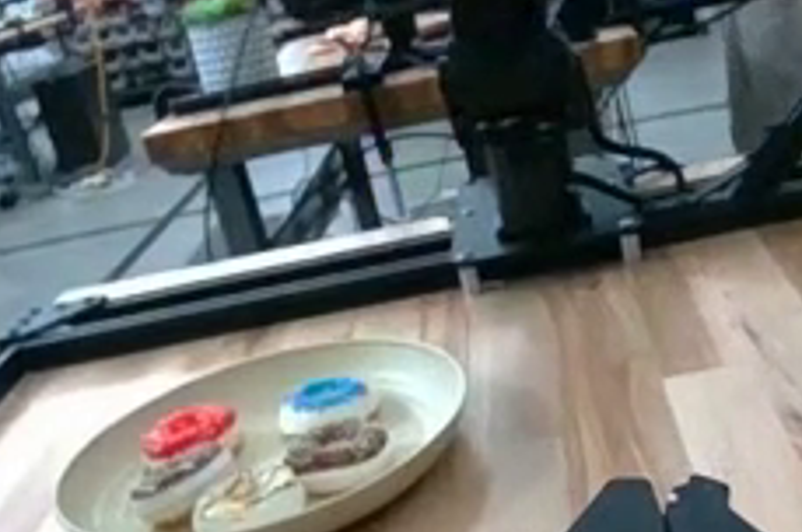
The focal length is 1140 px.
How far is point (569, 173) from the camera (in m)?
0.772
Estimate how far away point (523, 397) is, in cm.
60.0
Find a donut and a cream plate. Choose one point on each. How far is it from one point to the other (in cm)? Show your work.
Donut: at (330, 400), depth ≈ 58.1 cm
Cream plate: at (415, 376), depth ≈ 61.4 cm
Offset in the image plane ≈ 4.0 cm
Depth offset = 61.4 − 58.1 = 3.3 cm
Total distance = √(offset in the image plane² + depth offset²) = √(4.0² + 3.3²) = 5.2 cm
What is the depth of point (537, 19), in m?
0.685
